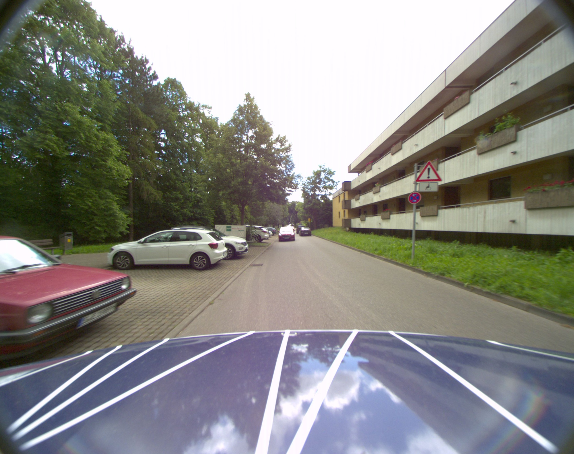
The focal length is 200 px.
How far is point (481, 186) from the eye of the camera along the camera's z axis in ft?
35.9

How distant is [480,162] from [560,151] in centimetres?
285

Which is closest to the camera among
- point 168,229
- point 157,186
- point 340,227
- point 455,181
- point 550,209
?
point 550,209

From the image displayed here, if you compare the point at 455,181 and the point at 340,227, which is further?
the point at 340,227

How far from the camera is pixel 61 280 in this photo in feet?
10.0

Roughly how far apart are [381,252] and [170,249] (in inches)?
352

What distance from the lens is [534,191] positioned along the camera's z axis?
8.55 meters

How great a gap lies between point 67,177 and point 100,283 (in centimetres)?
2236

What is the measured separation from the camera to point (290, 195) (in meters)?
17.7

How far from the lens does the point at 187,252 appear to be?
7.00m

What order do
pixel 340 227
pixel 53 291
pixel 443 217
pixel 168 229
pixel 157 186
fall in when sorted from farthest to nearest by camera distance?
pixel 340 227 > pixel 168 229 > pixel 157 186 > pixel 443 217 > pixel 53 291

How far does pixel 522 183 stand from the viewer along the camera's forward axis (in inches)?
355

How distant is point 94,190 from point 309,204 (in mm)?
35085

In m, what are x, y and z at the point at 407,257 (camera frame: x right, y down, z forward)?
(4.56, 1.09, 7.72)

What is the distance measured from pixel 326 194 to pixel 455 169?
1330 inches

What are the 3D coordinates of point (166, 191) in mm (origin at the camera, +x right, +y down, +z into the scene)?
(-14195, -4390, 23570)

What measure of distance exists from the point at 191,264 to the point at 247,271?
1.99 m

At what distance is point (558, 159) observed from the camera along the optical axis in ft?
25.1

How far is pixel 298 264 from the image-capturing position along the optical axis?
29.3 ft

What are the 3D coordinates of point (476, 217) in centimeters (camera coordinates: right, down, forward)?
(900, -55, 965)

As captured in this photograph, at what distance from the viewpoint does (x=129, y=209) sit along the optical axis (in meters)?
20.2

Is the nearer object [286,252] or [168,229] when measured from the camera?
[286,252]

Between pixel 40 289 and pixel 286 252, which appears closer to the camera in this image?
pixel 40 289
